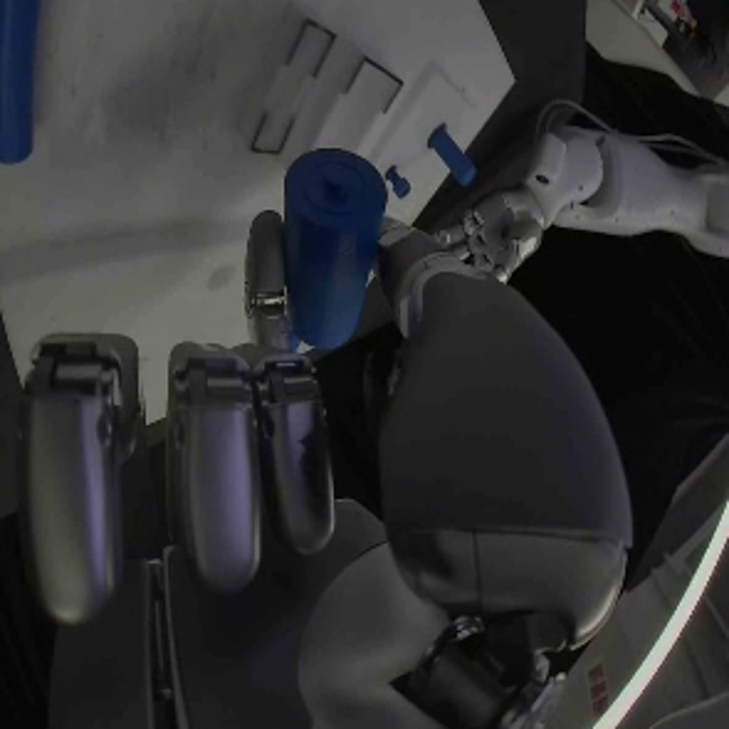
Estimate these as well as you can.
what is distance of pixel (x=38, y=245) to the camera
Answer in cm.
Approximately 9.4 centimetres.
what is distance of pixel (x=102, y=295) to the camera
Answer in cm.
Approximately 12.8 centimetres.
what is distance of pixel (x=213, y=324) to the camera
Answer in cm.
Approximately 22.7 centimetres.
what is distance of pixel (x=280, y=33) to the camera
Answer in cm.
Approximately 10.5 centimetres.
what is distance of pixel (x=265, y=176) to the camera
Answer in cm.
Approximately 16.9 centimetres.
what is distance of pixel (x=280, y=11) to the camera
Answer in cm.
Approximately 9.7 centimetres.
